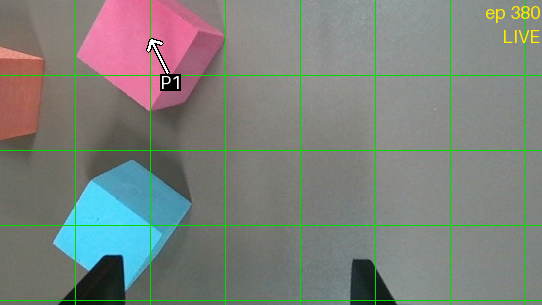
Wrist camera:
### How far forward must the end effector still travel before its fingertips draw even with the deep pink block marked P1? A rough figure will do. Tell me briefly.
8cm along the approach axis.

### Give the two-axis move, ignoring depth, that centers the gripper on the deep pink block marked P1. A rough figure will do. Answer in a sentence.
The offset is 6cm to the left and 11cm up.

